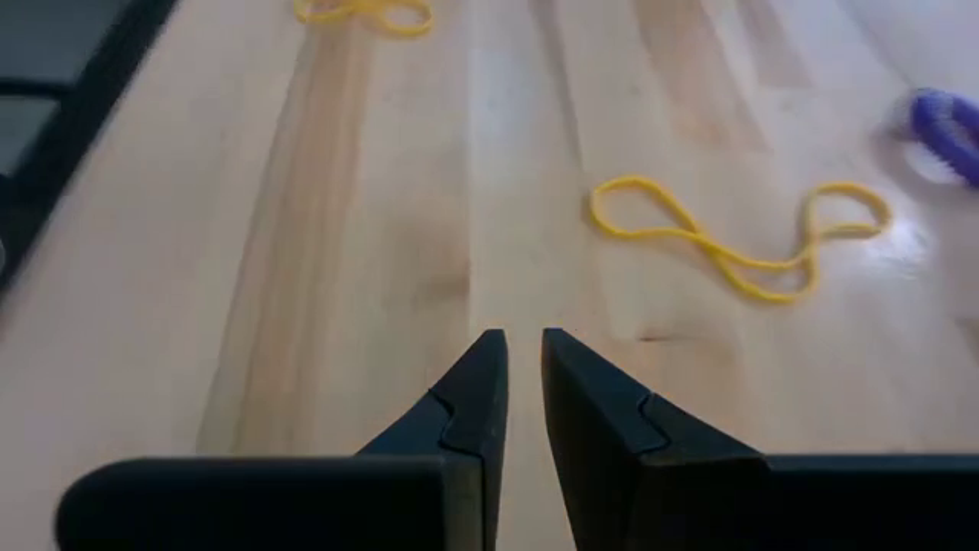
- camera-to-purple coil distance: 0.23 m.
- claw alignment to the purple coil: 0.20 m right, 0.04 m up.
